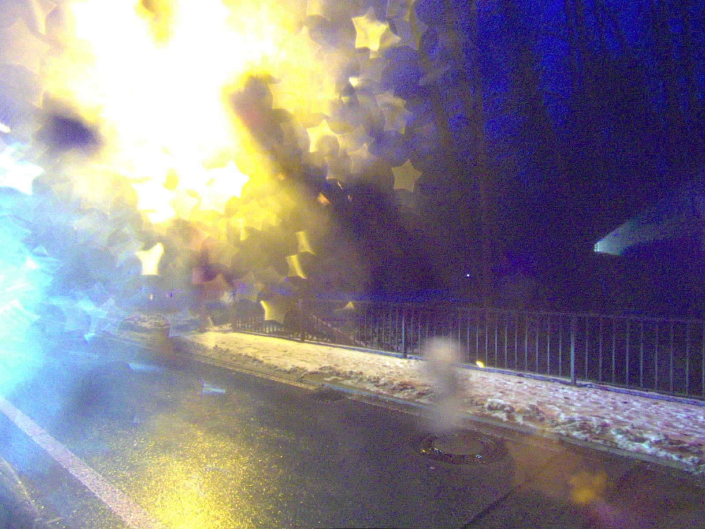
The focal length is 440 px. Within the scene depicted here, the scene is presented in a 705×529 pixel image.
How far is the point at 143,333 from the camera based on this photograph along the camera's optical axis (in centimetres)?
1193

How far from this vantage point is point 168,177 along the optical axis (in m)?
17.2

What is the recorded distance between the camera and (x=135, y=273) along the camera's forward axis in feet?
172

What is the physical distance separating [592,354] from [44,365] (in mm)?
17980

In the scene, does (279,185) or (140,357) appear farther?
(279,185)

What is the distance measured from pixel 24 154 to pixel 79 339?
39826 millimetres

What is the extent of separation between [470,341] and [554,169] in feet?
38.0

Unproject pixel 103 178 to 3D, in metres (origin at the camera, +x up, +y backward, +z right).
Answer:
(15.20, -81.41, -45.11)

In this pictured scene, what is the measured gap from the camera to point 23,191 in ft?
144

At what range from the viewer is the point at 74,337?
36.4 ft

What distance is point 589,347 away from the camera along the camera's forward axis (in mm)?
18163

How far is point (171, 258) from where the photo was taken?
52249mm

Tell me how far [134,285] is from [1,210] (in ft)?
44.9

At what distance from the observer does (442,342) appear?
14.9 metres

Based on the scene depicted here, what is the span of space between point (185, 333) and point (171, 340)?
1.53 metres

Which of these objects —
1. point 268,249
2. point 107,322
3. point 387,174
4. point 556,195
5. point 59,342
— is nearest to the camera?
point 59,342

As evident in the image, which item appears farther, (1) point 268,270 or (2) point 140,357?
(1) point 268,270

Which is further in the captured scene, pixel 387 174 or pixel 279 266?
pixel 279 266

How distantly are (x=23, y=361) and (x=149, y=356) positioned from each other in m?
7.15

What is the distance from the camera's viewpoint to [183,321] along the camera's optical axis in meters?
14.1

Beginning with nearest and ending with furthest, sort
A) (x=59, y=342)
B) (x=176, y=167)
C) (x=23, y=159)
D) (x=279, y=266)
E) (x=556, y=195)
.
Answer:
(x=59, y=342) < (x=176, y=167) < (x=556, y=195) < (x=23, y=159) < (x=279, y=266)

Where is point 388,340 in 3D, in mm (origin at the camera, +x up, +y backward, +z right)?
(-2258, -13467, 1108)

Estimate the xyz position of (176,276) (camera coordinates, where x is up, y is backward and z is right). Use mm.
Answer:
(-1232, -46667, -18429)
